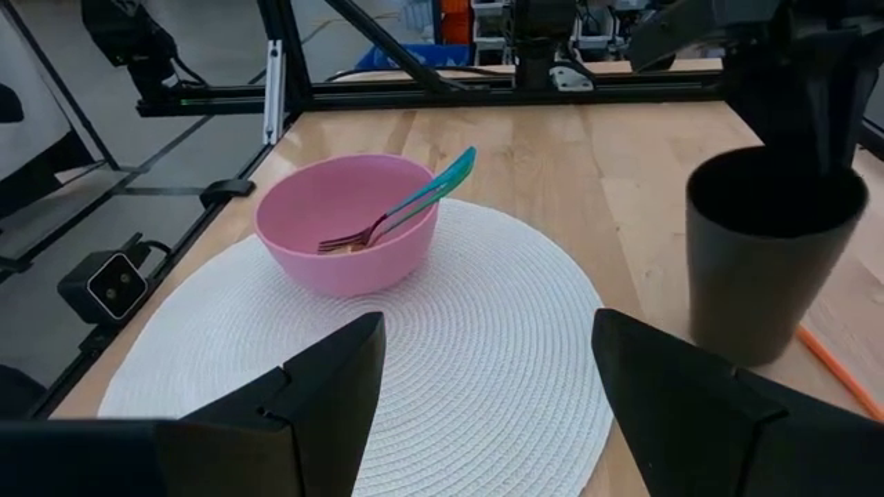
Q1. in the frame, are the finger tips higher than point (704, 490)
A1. yes

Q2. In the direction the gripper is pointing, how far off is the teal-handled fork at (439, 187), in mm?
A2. about 250 mm

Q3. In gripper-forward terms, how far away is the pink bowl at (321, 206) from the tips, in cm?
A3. about 29.5 cm

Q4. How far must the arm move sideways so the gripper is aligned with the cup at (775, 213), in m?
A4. 0.180 m right

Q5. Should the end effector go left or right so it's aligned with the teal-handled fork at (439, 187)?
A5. left

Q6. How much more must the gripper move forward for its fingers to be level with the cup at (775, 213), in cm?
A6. about 15.0 cm

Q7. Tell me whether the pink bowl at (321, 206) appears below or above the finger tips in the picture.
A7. above

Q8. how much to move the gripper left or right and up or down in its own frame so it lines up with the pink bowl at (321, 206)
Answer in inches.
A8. 4.8 in left / 1.9 in down

